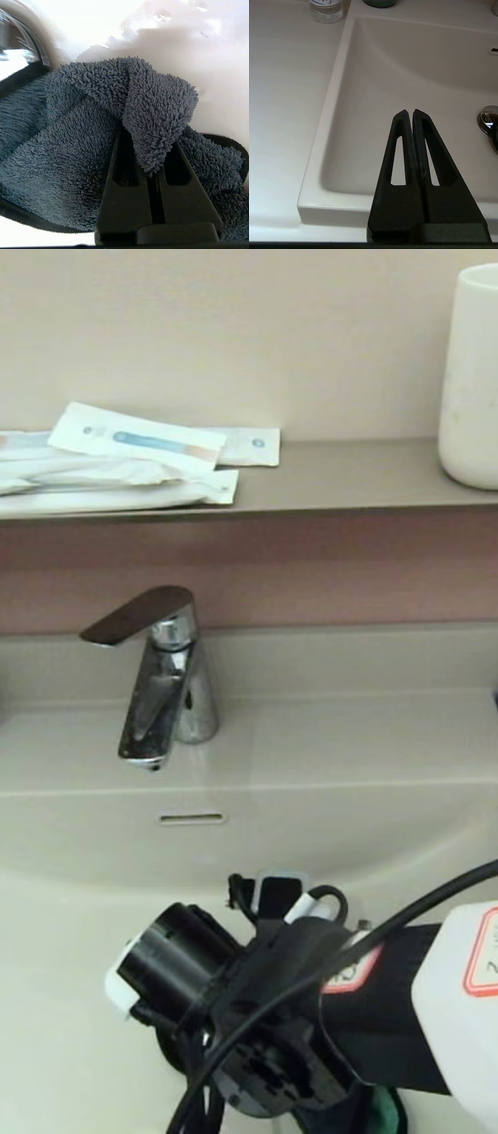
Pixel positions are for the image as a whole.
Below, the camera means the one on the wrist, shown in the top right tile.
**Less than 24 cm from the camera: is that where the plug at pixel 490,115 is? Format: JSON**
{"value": false}

